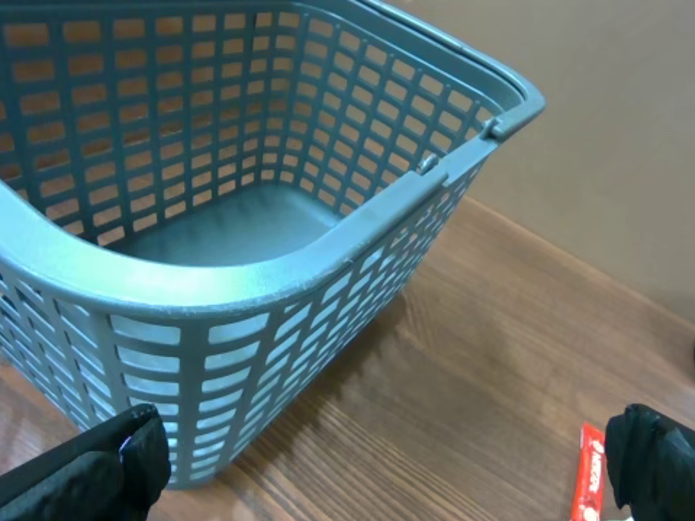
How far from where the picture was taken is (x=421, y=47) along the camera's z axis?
0.458 meters

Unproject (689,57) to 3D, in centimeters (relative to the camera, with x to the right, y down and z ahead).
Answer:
(44.2, -26.3, 56.3)

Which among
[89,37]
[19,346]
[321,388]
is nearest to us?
[19,346]

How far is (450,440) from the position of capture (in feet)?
1.467

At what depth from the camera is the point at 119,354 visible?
0.200 metres

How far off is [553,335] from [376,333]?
252 millimetres

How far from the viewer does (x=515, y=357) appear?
0.553 m

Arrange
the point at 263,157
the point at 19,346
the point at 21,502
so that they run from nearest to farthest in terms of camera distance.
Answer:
the point at 21,502
the point at 19,346
the point at 263,157

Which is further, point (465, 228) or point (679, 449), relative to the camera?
point (465, 228)

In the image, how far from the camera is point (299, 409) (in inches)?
17.11

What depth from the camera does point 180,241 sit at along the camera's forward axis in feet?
1.665

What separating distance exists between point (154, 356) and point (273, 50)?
16.05 inches

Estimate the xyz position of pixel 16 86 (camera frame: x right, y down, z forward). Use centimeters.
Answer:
(-22.0, -11.6, 33.6)

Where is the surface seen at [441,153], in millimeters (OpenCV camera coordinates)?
(100, -113, 488)

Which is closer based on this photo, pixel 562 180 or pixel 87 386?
pixel 87 386

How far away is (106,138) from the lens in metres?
0.408

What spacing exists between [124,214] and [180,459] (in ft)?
0.849

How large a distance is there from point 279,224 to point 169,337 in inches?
15.41

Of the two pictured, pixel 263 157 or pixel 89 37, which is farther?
pixel 263 157

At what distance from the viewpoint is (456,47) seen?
44.4 cm

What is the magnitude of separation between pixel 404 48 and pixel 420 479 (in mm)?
410

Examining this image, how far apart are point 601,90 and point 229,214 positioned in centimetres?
53.5

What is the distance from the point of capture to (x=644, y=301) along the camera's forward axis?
28.37 inches
